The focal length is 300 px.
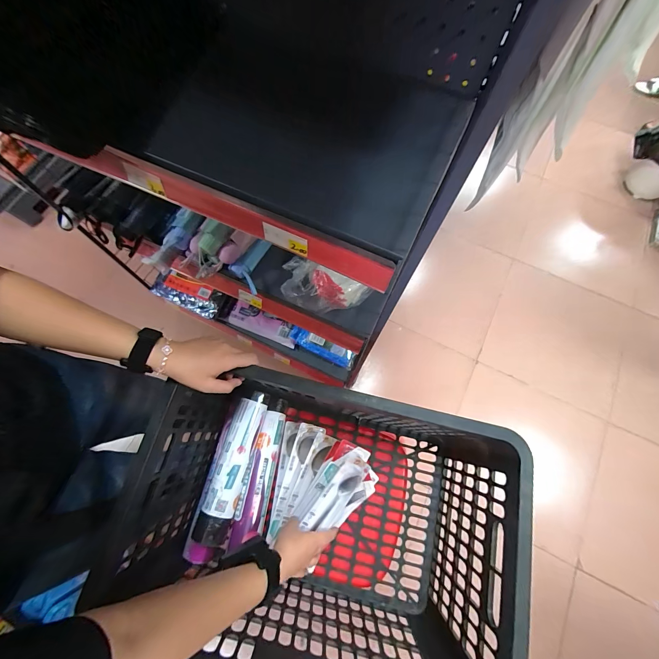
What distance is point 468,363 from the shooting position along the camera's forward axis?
1190 millimetres

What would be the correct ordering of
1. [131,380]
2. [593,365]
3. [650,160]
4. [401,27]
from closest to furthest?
[401,27], [131,380], [593,365], [650,160]

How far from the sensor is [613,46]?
5.61 inches

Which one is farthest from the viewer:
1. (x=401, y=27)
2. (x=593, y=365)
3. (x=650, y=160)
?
(x=650, y=160)

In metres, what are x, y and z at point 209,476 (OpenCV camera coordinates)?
(-0.224, 0.274, 0.565)

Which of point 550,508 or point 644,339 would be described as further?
point 644,339

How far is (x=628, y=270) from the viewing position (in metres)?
1.369

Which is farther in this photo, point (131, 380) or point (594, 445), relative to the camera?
point (594, 445)

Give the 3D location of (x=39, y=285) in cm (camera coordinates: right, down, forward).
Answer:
(-31.8, -4.8, 33.2)

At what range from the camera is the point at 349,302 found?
635mm

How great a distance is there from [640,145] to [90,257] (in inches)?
105.15

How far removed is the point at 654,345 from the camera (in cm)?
120.1

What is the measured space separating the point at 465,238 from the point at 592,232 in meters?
0.725

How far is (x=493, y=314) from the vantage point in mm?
1279

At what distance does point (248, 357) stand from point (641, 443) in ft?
4.842

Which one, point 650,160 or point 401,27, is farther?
point 650,160

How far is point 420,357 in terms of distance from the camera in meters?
1.242

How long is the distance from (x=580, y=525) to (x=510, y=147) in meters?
1.371

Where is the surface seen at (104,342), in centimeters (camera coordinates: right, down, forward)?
(-26.5, 1.5, 35.7)

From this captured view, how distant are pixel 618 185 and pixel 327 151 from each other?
1.824 meters

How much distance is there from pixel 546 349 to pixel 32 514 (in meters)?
1.477

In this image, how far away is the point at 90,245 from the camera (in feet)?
4.943

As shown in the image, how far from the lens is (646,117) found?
5.843 ft
